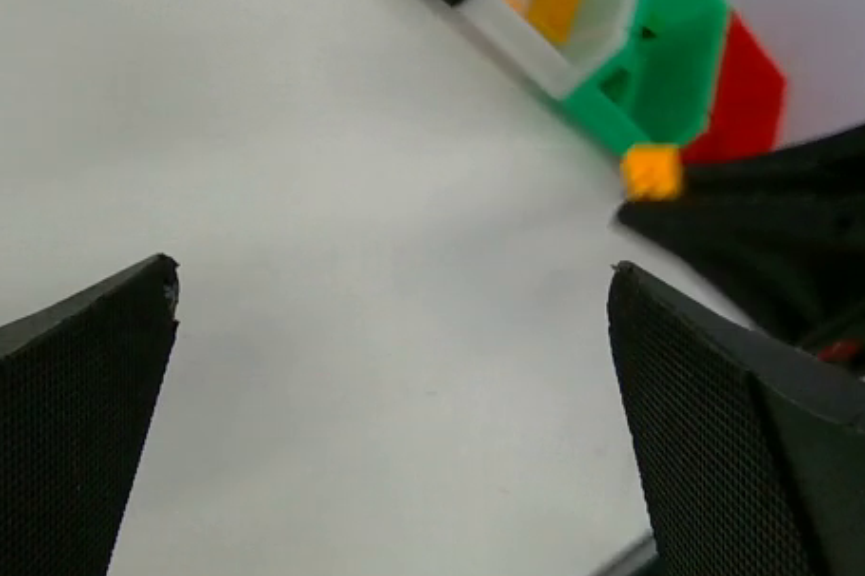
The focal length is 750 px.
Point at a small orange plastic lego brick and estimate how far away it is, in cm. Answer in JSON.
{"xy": [653, 170], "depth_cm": 27.6}
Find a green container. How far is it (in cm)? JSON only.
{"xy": [653, 92], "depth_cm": 69.5}
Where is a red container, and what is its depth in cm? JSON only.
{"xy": [749, 97], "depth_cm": 74.2}
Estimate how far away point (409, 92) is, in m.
0.542
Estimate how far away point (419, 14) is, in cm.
55.5
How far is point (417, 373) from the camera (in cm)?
51.9
